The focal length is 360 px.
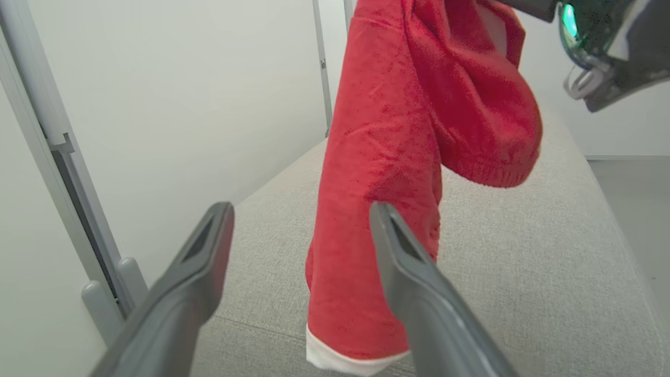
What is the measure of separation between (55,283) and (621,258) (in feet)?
2.54

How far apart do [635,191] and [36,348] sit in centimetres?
145.1

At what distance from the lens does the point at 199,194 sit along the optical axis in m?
0.85

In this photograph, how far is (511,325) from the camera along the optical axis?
291 mm

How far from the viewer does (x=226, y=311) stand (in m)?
0.37

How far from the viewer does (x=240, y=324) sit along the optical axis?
353 mm

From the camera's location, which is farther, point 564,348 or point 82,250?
point 82,250

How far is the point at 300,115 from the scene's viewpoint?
129.6 cm

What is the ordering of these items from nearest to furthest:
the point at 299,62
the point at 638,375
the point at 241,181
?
the point at 638,375, the point at 241,181, the point at 299,62

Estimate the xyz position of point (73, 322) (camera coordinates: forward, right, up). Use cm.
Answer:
(58.4, -45.6, -23.4)

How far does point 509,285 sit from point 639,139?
1.19 meters

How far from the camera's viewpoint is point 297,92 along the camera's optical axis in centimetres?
126.4

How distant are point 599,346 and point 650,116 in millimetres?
1197

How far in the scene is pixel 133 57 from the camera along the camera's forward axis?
2.168 feet

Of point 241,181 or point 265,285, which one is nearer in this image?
point 265,285

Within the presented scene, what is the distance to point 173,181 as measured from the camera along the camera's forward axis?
777 mm

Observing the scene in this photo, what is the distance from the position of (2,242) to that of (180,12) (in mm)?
567

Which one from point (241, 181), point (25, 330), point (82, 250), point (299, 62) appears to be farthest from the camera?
point (299, 62)

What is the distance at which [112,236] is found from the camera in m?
0.65

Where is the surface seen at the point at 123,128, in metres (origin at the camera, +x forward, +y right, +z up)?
(0.653, -0.404, 0.115)

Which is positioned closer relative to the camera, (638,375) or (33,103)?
(638,375)

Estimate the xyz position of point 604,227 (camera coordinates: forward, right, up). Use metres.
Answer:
(0.397, 0.292, -0.042)

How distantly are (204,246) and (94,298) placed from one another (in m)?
0.69
